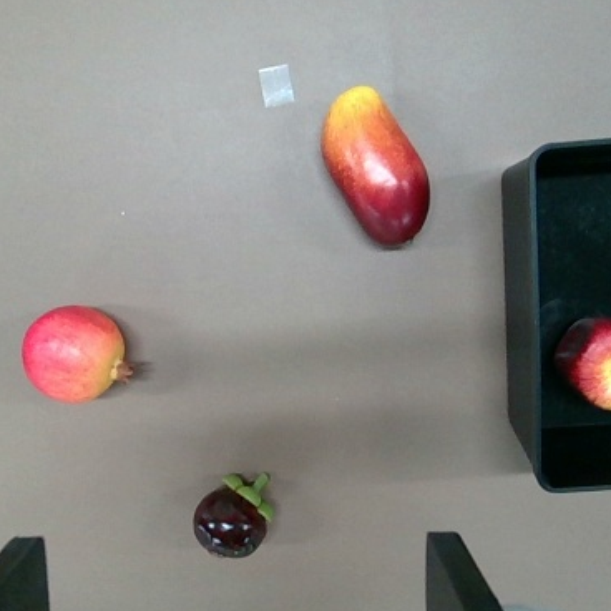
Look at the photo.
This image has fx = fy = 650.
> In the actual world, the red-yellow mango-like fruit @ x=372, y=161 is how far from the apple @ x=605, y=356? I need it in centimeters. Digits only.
22.2
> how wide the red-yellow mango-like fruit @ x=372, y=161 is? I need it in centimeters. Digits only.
6.2
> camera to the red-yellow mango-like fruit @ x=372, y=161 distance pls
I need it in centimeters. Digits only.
46.4
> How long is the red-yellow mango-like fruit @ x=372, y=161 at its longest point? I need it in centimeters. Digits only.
11.6
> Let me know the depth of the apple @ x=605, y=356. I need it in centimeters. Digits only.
46.9
